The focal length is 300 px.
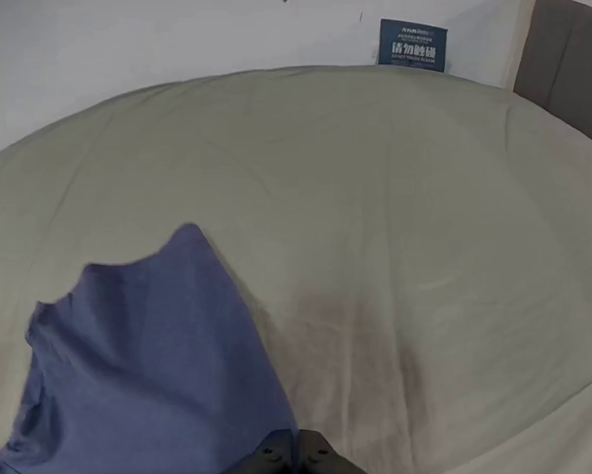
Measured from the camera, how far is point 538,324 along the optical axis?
6.39 inches

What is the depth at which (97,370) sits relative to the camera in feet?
0.49

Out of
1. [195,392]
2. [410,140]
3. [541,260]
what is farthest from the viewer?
[410,140]

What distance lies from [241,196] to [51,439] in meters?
0.24

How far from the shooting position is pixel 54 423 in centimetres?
12.9

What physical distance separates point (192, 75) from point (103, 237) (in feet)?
1.90

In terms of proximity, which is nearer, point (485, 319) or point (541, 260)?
point (485, 319)

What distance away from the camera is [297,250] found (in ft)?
0.72

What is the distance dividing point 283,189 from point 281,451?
222 millimetres

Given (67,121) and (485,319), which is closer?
(485,319)

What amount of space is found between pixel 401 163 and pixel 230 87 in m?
0.38

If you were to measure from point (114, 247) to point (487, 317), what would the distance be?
0.30 meters

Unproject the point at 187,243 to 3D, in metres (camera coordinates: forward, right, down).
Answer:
(0.227, -0.084, 0.003)

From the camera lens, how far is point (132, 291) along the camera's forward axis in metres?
0.19

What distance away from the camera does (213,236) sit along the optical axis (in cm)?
23.5

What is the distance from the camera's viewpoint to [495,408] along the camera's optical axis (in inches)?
5.10

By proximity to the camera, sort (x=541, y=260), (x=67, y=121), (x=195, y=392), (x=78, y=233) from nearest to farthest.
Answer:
(x=195, y=392), (x=541, y=260), (x=78, y=233), (x=67, y=121)

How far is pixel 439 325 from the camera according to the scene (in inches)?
6.69

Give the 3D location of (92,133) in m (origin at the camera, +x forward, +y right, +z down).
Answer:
(0.459, -0.359, -0.204)

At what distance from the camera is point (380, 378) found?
150 mm

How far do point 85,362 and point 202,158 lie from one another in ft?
0.79

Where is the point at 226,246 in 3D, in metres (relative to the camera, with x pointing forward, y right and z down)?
(0.226, -0.052, 0.006)

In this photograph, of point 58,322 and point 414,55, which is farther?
point 414,55
